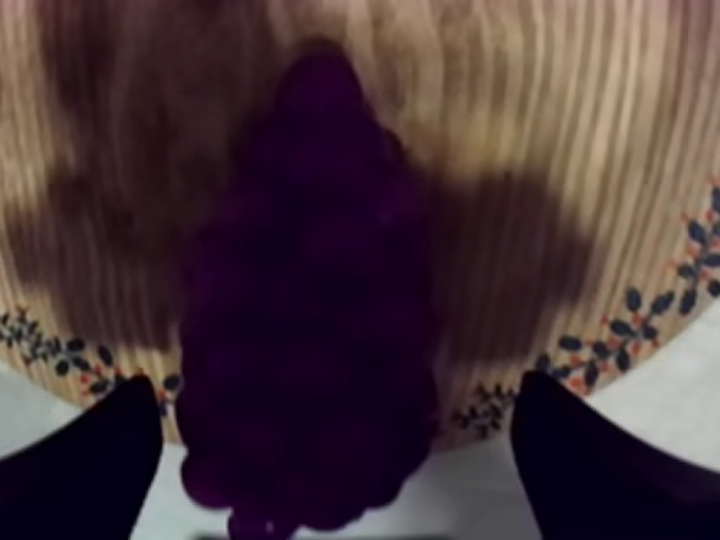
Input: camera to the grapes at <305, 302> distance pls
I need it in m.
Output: Approximately 0.110 m
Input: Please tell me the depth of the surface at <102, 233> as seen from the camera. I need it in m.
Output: Approximately 0.145 m
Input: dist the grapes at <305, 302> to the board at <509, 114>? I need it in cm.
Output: Approximately 6.6 cm
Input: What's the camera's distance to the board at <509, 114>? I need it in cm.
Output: Approximately 12.7 cm
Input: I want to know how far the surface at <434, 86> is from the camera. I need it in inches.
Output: Approximately 4.9 in
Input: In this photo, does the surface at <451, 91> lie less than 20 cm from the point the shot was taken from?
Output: Yes
